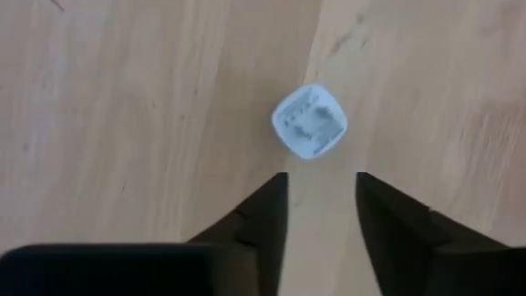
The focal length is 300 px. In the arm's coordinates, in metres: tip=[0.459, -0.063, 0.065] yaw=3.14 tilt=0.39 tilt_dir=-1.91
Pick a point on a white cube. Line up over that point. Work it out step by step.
White cube: at (310, 122)
Where the gripper would land: (300, 168)
Offset right in the image ≈ 0.001 m
Offset up in the image ≈ 0.024 m
Image right, in the arm's axes = (cos(yaw), sin(yaw)) = (cos(3.14), sin(3.14)) = (-1.000, 0.002)
Image up, in the arm's axes = (-sin(yaw), cos(yaw)) = (-0.002, -1.000)
Move = offset right · image right + offset up · image up = 0.001 · (-1.000, 0.002) + 0.024 · (-0.002, -1.000) = (-0.001, -0.024) m
Target = tip + move = (0.459, -0.063) + (-0.001, -0.024) = (0.458, -0.087) m
Distance to move = √((-0.001)² + (-0.024)²) = 0.024 m
Lined up before moving (within 0.02 m)? 0.024 ≥ 0.02, so no
